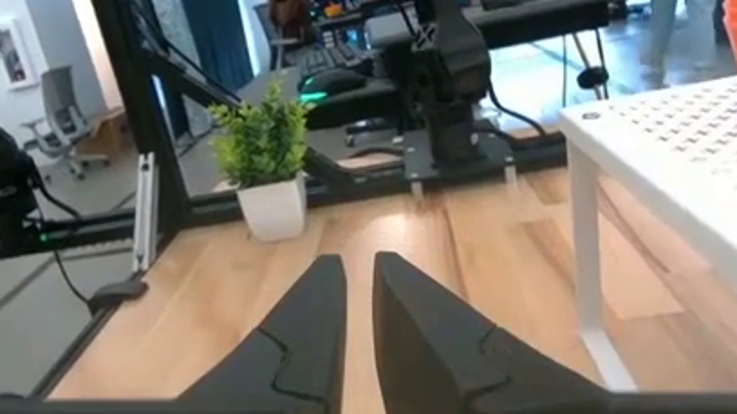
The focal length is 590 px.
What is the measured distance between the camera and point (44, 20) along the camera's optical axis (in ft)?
14.171

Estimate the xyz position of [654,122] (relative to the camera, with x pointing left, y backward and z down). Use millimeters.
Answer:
(-136, -294, -41)

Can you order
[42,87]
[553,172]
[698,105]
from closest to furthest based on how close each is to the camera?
1. [698,105]
2. [553,172]
3. [42,87]

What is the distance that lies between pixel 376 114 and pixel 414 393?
0.982 m

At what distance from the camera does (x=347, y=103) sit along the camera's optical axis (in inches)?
40.40

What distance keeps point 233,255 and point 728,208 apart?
500 mm

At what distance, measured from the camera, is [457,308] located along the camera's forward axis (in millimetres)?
84

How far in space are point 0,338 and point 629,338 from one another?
2.542 meters

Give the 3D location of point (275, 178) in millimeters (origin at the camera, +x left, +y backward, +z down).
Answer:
(98, -605, -30)

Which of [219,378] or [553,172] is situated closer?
[219,378]

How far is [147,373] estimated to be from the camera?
44.8cm

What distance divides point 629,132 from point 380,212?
393mm

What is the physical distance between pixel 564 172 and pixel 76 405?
676 mm

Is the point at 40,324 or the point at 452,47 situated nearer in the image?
the point at 452,47

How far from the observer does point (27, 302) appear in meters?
2.552

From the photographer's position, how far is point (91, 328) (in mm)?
530

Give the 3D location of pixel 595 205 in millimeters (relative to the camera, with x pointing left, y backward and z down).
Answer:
(-135, -370, -2)

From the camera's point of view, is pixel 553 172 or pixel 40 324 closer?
pixel 553 172

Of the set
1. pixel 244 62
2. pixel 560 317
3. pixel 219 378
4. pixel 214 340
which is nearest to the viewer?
pixel 219 378

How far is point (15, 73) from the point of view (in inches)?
167.15

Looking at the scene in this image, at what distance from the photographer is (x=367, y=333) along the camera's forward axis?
0.448 m

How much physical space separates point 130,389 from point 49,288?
102.86 inches

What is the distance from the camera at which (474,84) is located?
67.4 cm
